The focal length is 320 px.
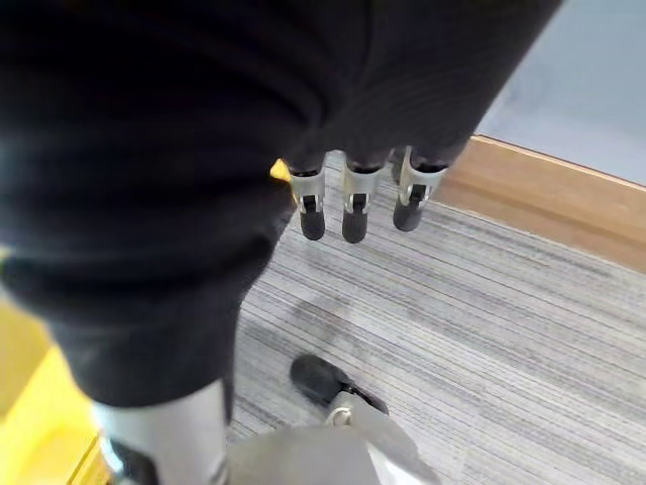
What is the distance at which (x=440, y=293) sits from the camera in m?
0.59

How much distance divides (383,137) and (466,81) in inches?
0.99

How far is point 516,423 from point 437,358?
0.492ft

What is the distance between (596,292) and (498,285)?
168 mm

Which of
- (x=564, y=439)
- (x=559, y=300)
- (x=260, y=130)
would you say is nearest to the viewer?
(x=260, y=130)

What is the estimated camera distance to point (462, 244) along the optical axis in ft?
2.02

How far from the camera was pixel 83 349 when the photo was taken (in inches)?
2.15

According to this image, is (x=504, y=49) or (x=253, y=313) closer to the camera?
(x=504, y=49)

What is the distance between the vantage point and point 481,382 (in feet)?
1.76

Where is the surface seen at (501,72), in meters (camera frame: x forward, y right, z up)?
(0.073, 0.044, 0.042)

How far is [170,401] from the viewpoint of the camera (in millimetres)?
64

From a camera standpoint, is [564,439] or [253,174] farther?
[564,439]

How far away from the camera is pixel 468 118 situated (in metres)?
0.09

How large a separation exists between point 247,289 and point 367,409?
0.42 metres

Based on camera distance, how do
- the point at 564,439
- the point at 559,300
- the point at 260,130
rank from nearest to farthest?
1. the point at 260,130
2. the point at 564,439
3. the point at 559,300

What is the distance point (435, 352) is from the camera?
557 mm

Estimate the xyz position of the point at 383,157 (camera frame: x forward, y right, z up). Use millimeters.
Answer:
(107, 25, 34)

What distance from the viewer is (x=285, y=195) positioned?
0.233ft

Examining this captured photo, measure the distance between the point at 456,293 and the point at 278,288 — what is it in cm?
33.3

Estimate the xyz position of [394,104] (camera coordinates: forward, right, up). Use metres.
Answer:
(0.080, 0.022, 0.038)

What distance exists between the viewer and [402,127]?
0.09 meters

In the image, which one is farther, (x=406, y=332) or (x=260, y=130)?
(x=406, y=332)
